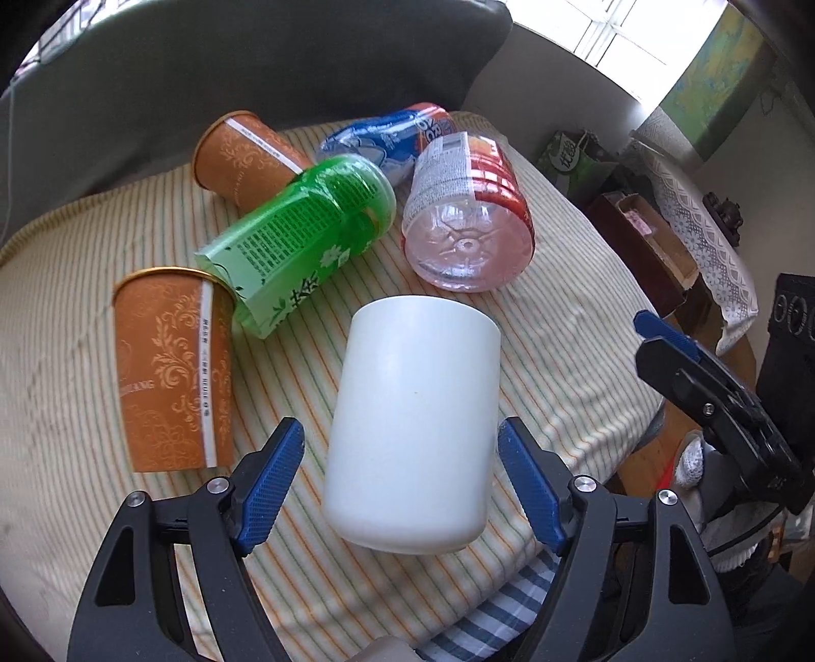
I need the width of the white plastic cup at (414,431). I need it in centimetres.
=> Approximately 6.3 centimetres.
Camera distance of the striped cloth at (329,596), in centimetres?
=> Approximately 12.0 centimetres.
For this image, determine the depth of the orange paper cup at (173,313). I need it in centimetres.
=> Approximately 10.7 centimetres.
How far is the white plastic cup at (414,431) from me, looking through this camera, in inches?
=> Approximately 4.0 inches.
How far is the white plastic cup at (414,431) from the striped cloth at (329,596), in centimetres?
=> Approximately 11.4 centimetres.
